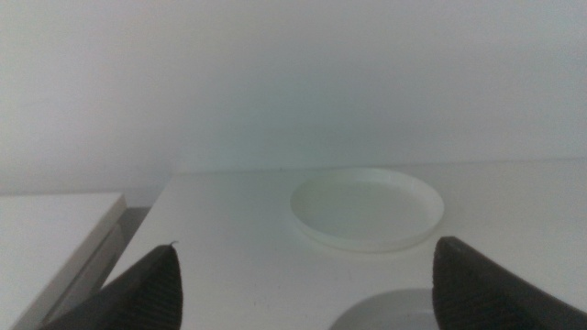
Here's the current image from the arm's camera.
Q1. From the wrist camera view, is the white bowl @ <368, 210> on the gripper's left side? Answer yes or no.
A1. no

